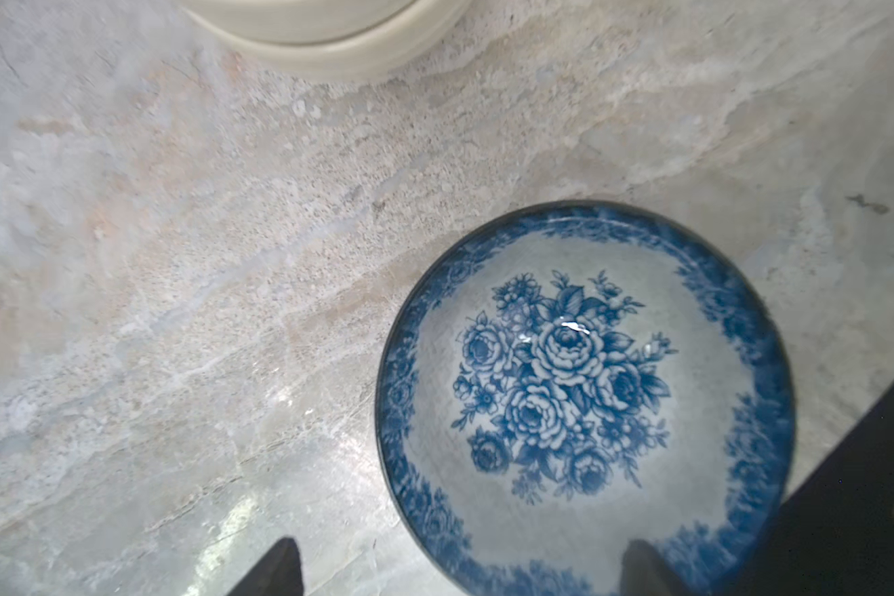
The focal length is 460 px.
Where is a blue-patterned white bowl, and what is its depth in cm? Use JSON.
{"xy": [584, 404], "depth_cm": 17.7}
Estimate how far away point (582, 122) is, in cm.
17.8
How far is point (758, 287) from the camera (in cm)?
17.3
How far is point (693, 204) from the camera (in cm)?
17.5
